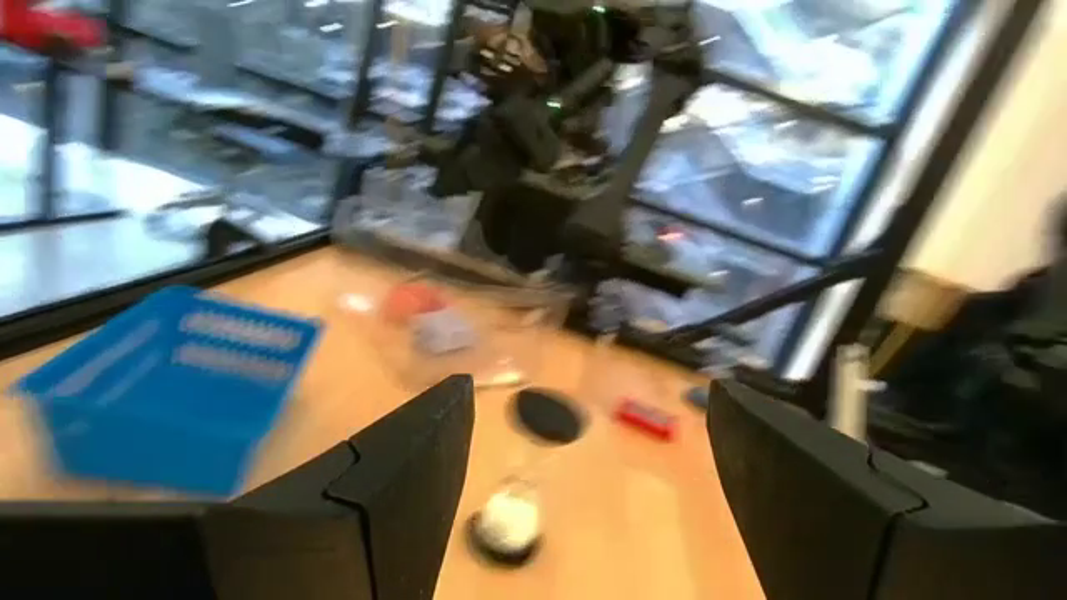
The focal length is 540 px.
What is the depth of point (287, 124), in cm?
198.7
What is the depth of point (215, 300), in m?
0.39
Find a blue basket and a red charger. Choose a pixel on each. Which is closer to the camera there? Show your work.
Blue basket: at (160, 394), depth ≈ 36.1 cm
Red charger: at (651, 419), depth ≈ 55.2 cm
Comparison: 36.1 < 55.2
Answer: blue basket
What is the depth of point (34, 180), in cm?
264.3
